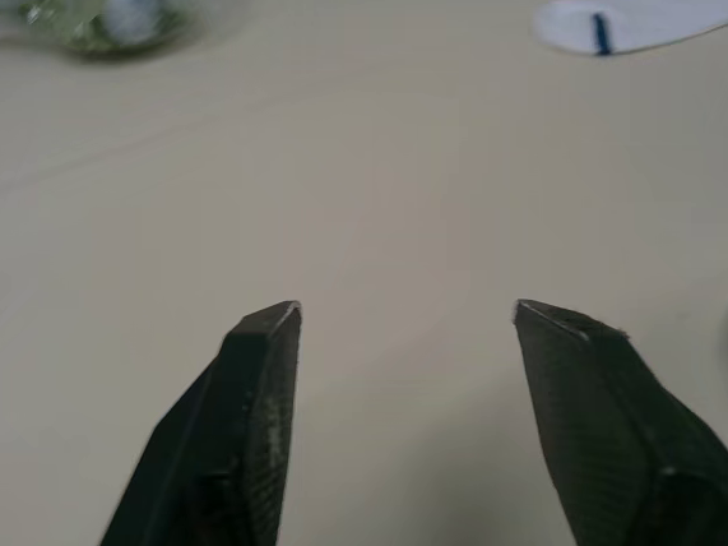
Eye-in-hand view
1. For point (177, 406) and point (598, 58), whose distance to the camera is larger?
Point (598, 58) is more distant.
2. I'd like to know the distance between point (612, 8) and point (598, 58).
Best guess: 74 mm.
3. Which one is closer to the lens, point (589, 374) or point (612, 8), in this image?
Point (589, 374) is nearer.
